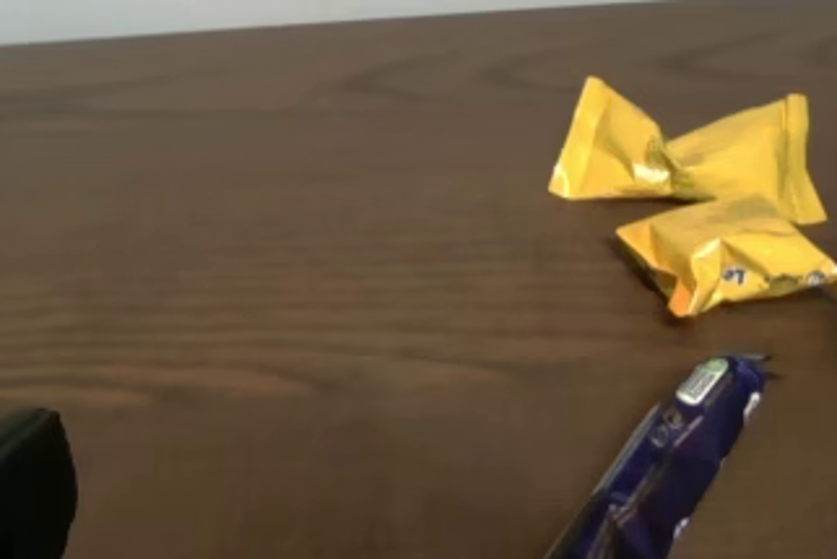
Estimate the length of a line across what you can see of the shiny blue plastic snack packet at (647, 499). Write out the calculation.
Real size ≈ 2.7 cm
Opposite edges: (609, 472), (685, 526)
Size in pixels = √((685 - 609)² + (526 - 472)²) = 93 px
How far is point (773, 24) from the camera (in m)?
0.566
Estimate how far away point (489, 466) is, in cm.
28.3
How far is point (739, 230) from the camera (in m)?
0.335
